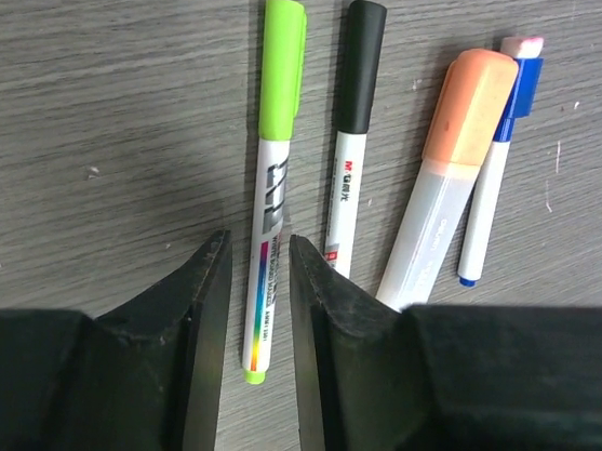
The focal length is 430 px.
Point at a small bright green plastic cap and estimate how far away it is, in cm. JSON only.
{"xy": [255, 377], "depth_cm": 16.9}
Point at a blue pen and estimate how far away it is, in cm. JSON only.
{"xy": [524, 50], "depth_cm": 15.3}
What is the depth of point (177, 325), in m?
0.070
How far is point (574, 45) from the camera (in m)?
0.178
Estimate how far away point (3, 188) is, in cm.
11.9
